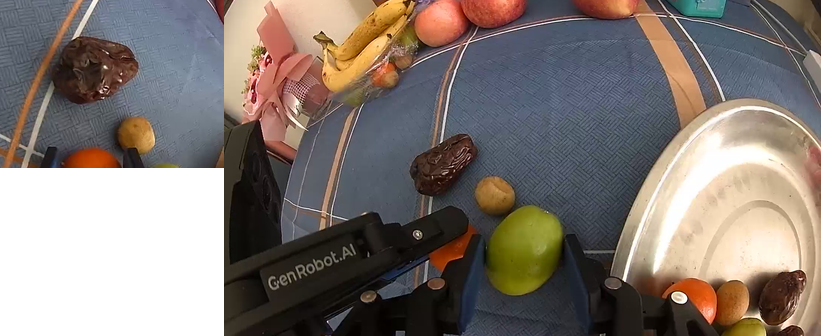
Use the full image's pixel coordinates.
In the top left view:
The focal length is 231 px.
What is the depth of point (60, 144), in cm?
13.2
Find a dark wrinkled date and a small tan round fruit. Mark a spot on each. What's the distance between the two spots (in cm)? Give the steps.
Dark wrinkled date: at (95, 69), depth ≈ 11.5 cm
Small tan round fruit: at (136, 135), depth ≈ 13.7 cm
Offset across the image ≈ 4.6 cm
Depth offset = 13.7 - 11.5 = 2.2 cm
Distance = sqrt(offset across the image^2 + depth offset^2) = sqrt(4.6^2 + 2.2^2) = 5.1 cm
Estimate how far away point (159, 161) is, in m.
0.167
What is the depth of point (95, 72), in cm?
11.5
